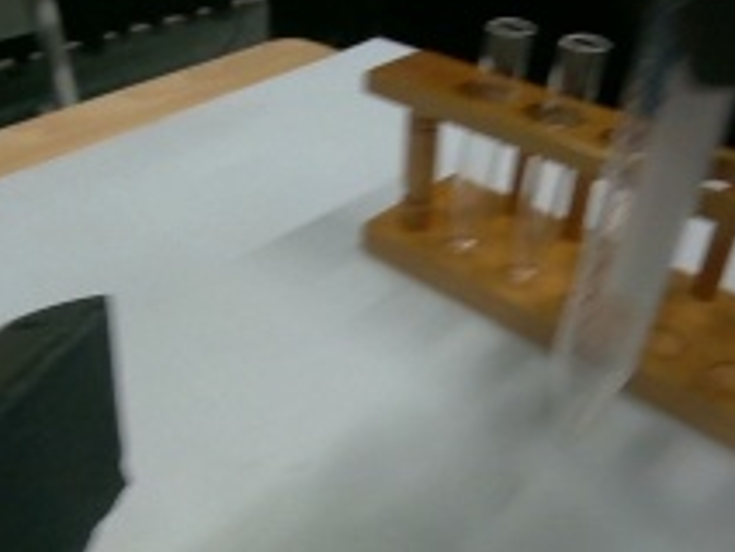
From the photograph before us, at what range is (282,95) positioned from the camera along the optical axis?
0.490 meters

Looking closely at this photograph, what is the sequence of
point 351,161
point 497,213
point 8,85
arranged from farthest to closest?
point 8,85, point 351,161, point 497,213

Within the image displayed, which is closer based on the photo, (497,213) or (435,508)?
(435,508)

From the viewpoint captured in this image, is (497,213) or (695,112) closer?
(695,112)

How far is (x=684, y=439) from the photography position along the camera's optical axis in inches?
10.22

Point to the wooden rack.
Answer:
[705, 220]

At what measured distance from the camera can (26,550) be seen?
74 mm

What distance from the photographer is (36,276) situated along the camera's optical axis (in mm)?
331

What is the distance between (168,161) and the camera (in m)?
0.416

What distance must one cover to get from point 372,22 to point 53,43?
2.535 ft

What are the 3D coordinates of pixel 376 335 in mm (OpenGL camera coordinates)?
(3, -24, -302)

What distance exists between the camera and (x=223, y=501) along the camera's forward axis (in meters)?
0.235

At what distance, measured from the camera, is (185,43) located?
90.97 inches

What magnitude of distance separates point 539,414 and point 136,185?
0.794 ft

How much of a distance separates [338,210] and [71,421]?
300 millimetres

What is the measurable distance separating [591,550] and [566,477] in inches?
1.07

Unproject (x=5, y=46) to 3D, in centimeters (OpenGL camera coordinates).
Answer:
(-98.1, 61.9, -205.9)

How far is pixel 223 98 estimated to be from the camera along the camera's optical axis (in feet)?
1.592
